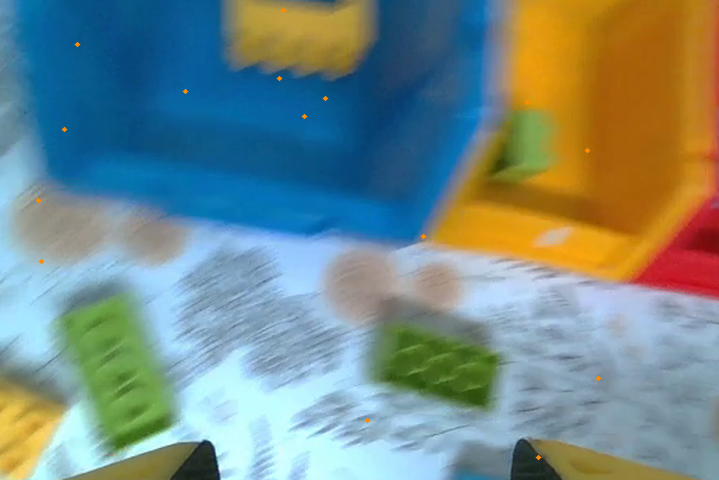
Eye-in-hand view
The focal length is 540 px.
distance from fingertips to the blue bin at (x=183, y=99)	225 mm
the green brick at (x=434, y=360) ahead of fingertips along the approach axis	150 mm
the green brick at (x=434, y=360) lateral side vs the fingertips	right
